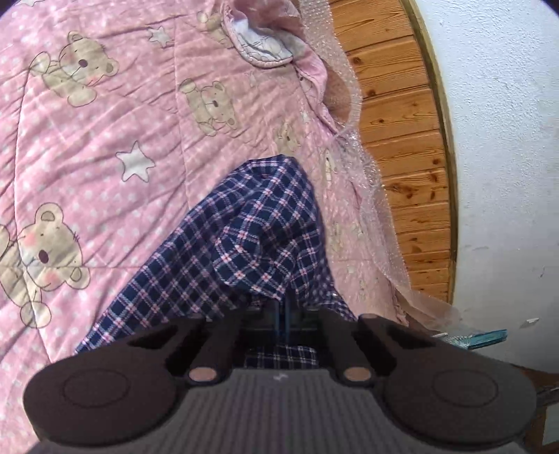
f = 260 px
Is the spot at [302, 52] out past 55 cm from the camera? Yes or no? no
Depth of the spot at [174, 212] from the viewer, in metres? about 0.167 m
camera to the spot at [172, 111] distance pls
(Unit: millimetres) about 169 mm
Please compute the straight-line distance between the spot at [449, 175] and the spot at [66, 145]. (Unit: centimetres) about 60.0 cm
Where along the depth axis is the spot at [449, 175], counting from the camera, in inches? about 18.0 in
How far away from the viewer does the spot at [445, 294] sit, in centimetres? about 78.5 cm
